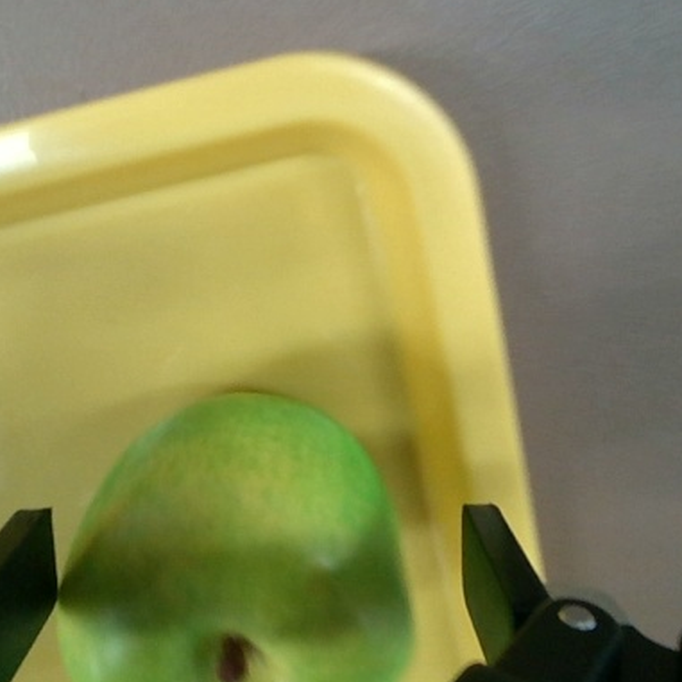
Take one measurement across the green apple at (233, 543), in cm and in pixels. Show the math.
True size ≈ 6.9 cm
Endpoints: (74, 543), (400, 543)
Size in the image = 400 - 74 = 326 px
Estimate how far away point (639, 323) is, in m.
0.19
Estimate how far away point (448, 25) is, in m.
0.17
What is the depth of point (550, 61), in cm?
16.9
